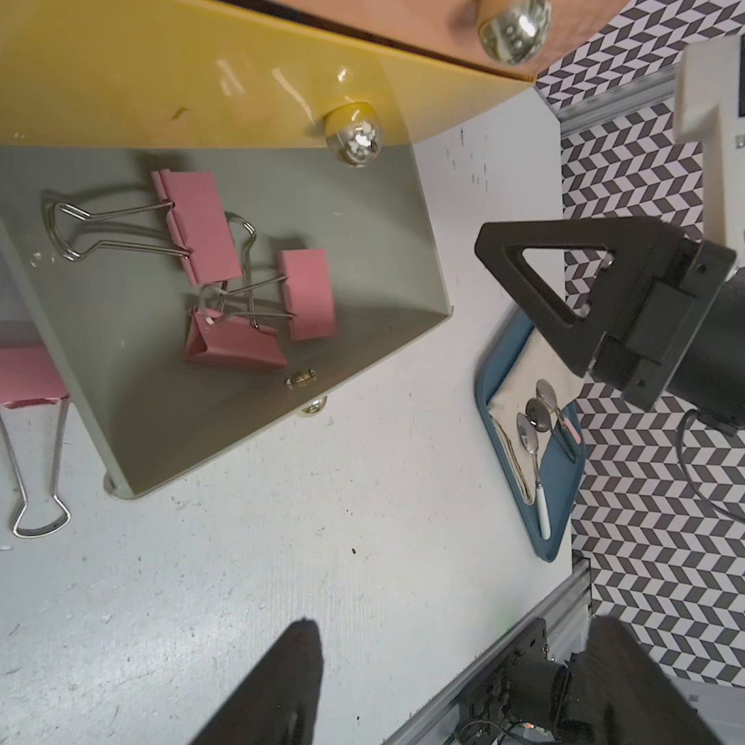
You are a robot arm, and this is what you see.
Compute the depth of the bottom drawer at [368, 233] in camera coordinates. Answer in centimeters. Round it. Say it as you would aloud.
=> Thirty centimetres.
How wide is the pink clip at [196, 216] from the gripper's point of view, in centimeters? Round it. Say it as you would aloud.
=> Three centimetres.
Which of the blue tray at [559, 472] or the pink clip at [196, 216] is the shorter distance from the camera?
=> The pink clip.
